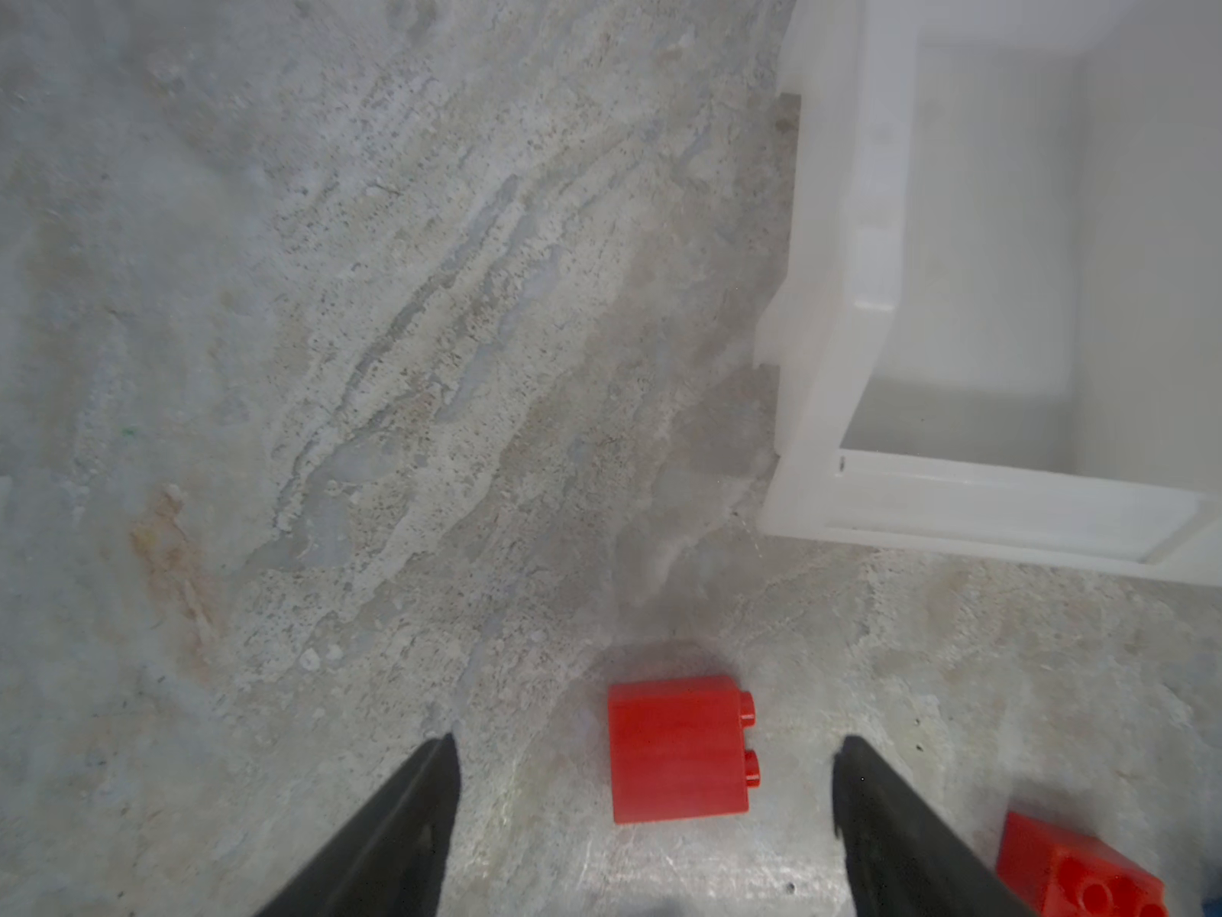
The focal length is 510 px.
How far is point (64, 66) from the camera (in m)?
0.175
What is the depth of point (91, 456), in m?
0.163
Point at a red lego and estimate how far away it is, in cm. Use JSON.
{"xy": [683, 769], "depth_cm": 14.5}
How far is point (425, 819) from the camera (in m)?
0.079
